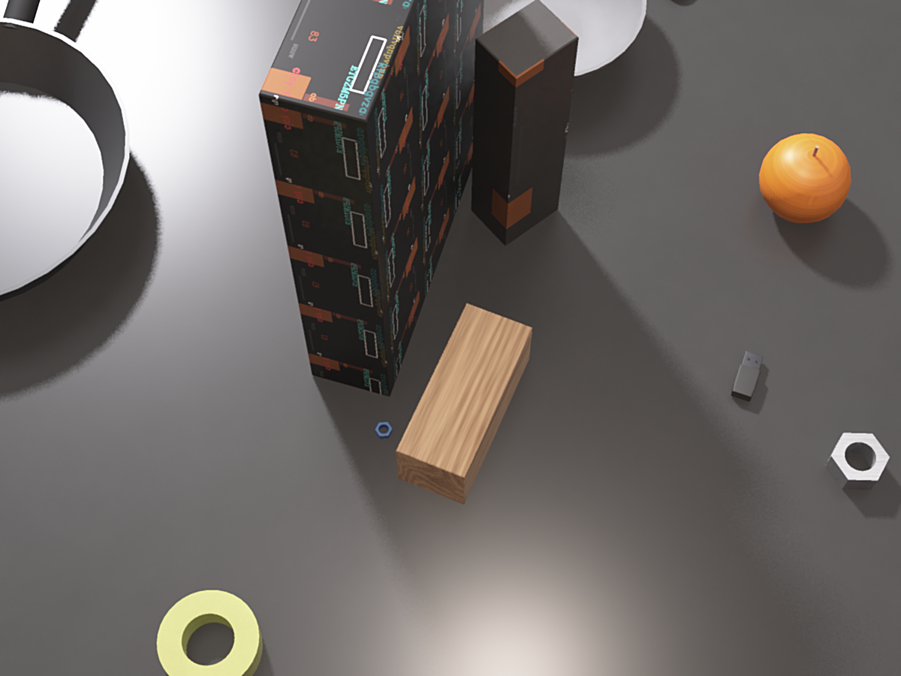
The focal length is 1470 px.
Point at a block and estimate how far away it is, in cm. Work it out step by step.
Position in the image: (464, 403)
Opposite edges: (425, 488), (502, 317)
Size in the image = √((502 - 425)² + (488 - 317)²) = 188 px
Real size ≈ 12.0 cm
Depth = focal length · real size / size in the image = 1470 · 12.0 / 188 = 93.8 cm
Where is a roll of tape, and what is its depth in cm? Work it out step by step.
Position in the image: (200, 615)
Opposite edges: (158, 633), (260, 633)
Size in the image = 260 - 158 = 102 px
Real size ≈ 6.1 cm
Depth = focal length · real size / size in the image = 1470 · 6.1 / 102 = 87.9 cm
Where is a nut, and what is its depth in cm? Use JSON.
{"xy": [381, 426], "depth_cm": 96.0}
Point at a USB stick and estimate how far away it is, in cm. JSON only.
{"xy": [747, 376], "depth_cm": 97.0}
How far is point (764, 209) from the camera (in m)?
1.040
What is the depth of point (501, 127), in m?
0.914
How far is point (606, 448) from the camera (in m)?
0.956
